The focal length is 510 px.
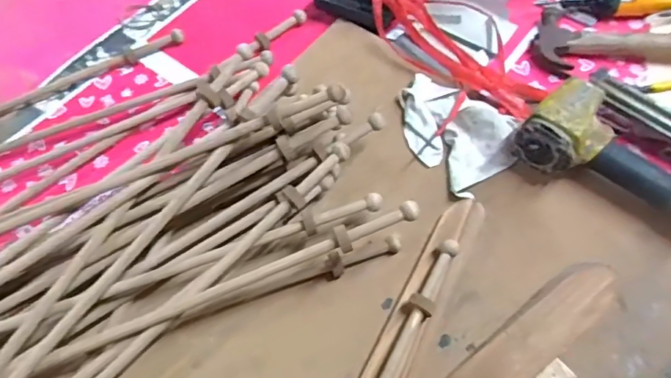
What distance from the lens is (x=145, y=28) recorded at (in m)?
0.70

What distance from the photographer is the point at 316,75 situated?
621mm

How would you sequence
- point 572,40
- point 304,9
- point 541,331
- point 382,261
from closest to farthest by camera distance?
point 541,331, point 382,261, point 572,40, point 304,9

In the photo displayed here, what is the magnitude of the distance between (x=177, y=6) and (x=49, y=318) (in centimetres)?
45.3

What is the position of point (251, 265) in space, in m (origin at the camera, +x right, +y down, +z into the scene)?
(-0.085, 0.077, 0.520)

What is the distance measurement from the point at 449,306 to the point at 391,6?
1.209 feet

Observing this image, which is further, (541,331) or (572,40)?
(572,40)

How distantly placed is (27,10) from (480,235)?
2.208ft

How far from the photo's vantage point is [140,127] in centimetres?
62.7

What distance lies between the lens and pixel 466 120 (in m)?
0.56

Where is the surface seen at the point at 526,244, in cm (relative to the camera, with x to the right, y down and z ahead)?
(18.9, 5.4, 50.3)

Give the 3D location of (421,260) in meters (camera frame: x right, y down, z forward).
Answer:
(0.084, 0.070, 0.498)

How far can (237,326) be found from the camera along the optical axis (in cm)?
47.7

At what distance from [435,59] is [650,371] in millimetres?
392

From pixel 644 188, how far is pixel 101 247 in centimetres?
50.7

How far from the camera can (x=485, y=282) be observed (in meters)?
0.48

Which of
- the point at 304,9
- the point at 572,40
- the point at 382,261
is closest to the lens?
the point at 382,261

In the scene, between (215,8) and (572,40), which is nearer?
(572,40)

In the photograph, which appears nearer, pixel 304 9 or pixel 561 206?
pixel 561 206

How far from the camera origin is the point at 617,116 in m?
0.54

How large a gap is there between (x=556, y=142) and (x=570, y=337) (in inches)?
7.08

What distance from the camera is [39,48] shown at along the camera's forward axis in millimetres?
693

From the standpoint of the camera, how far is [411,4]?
635mm
